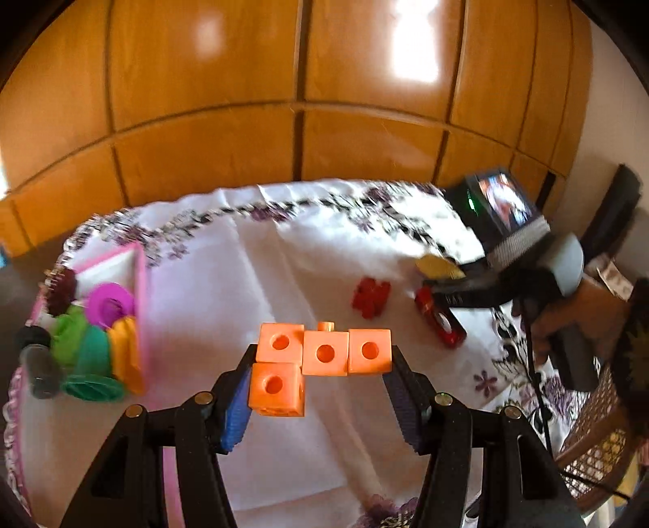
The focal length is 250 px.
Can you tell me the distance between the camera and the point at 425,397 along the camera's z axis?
0.238ft

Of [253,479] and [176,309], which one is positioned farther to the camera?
[176,309]

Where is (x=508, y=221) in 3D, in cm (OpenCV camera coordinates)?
(13.6, -4.5, 14.2)

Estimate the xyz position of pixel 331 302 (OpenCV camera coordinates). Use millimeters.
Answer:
(9, 18, 248)

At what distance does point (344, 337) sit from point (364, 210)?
33.1cm

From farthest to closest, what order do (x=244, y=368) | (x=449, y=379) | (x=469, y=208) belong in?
(x=449, y=379) → (x=469, y=208) → (x=244, y=368)

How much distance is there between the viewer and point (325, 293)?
0.257m

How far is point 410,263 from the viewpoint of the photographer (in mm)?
311

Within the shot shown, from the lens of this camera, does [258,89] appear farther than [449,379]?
Yes

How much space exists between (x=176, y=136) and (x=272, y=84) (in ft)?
0.675

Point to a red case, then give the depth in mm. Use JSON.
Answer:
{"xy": [439, 320], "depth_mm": 226}

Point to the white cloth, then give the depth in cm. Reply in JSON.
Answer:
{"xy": [252, 276], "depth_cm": 26.1}

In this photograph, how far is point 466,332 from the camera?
214 mm

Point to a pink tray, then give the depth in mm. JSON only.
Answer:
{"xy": [140, 276], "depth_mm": 204}

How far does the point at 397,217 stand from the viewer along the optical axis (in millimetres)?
394

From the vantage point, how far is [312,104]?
1.316ft

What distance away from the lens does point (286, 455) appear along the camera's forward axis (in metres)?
0.140

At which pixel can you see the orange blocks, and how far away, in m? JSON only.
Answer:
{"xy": [322, 359], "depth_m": 0.104}

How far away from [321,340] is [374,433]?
0.106 meters

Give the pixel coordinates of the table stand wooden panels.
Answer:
(202, 81)

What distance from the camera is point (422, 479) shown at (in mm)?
127

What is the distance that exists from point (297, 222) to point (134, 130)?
384mm
